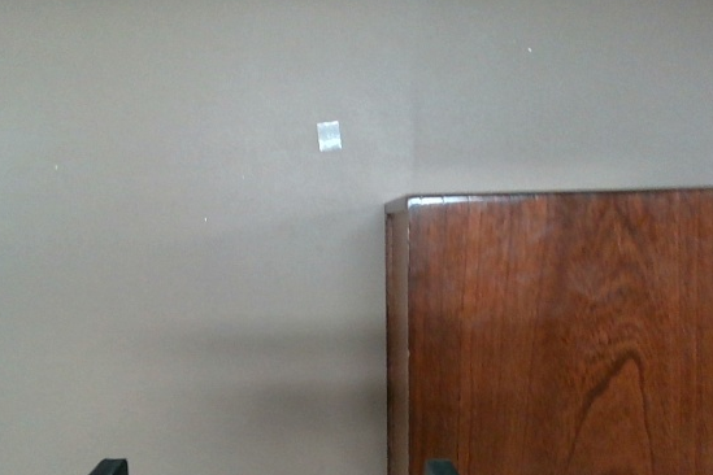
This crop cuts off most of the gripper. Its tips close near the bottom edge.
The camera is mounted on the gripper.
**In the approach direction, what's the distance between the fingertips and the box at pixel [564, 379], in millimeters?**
195mm ahead.

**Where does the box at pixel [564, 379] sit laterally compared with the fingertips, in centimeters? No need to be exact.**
19cm right, more or less.

